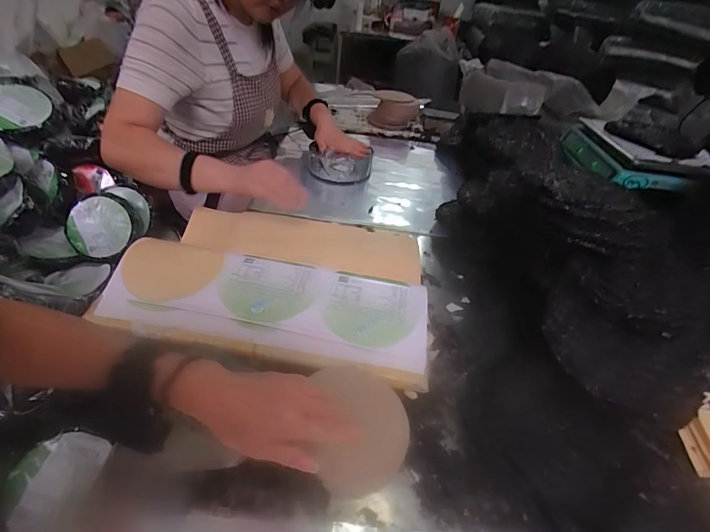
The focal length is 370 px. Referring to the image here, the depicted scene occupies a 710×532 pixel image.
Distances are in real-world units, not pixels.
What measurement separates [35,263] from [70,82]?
0.940 meters

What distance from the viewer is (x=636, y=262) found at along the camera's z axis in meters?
0.538

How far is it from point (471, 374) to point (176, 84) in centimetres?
74.2

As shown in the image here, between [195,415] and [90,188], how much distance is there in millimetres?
914

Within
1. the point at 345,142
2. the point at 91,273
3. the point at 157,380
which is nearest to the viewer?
the point at 157,380

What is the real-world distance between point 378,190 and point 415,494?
2.446 ft

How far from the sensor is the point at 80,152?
936mm

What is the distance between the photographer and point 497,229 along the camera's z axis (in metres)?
0.709

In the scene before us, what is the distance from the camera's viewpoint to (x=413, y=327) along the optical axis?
0.551 meters

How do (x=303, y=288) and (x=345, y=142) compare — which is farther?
(x=345, y=142)

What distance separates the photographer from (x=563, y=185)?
65.5 cm

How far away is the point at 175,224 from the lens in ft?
3.610

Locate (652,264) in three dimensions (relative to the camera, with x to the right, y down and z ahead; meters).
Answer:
(0.416, -0.002, 0.541)

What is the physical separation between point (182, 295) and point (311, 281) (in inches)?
7.65

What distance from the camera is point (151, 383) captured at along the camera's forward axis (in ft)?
1.007

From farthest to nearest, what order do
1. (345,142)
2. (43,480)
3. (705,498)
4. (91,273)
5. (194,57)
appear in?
(345,142) → (91,273) → (194,57) → (43,480) → (705,498)

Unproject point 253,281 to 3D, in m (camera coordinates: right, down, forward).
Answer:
(-0.159, 0.024, 0.565)

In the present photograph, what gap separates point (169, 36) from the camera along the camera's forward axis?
0.658 metres

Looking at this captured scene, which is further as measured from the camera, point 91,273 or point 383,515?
point 91,273

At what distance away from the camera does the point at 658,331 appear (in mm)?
503

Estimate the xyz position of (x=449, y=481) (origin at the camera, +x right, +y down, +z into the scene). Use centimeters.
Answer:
(11.0, 25.5, 44.2)

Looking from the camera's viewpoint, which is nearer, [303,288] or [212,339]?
[212,339]

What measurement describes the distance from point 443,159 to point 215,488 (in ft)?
3.447
